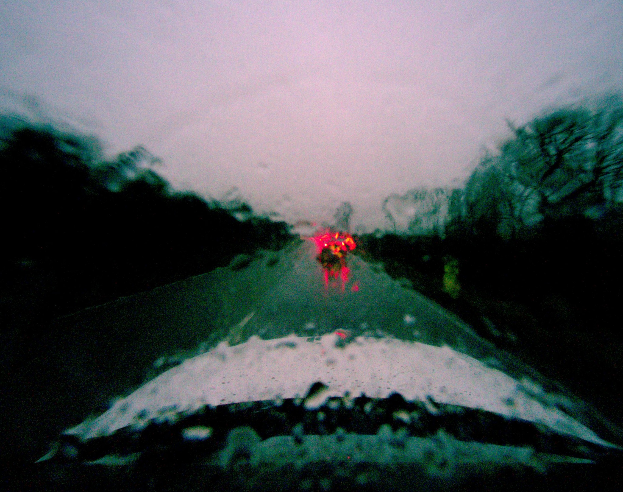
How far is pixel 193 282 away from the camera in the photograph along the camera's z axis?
9459 millimetres

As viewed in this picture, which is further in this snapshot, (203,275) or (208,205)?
(208,205)

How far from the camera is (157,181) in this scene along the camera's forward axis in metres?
17.8

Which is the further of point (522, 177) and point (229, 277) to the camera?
point (522, 177)

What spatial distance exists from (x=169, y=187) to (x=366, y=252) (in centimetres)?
1550

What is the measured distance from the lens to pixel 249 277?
10453mm

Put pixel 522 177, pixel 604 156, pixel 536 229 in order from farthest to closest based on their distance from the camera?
1. pixel 522 177
2. pixel 604 156
3. pixel 536 229

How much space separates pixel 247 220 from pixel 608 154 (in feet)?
124

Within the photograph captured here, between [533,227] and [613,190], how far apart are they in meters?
14.1

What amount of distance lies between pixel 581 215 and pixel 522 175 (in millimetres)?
10114

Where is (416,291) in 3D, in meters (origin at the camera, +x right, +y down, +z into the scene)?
(3.06, 1.30, 7.63)

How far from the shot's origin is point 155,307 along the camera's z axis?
20.5 ft

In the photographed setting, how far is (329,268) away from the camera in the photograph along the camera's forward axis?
664 inches

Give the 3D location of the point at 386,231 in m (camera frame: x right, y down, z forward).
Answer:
(10.00, -1.89, 34.91)

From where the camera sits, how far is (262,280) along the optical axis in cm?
976

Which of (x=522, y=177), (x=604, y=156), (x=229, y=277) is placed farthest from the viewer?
(x=522, y=177)

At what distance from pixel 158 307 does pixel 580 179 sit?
35.3 m

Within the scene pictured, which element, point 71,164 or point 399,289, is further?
point 71,164

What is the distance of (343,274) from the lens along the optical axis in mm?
16796

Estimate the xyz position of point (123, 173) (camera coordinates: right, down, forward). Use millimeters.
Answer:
(-11470, -4383, 16782)

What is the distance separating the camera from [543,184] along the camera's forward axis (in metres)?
33.0

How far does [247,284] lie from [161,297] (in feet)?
8.21

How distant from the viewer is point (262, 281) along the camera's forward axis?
375 inches
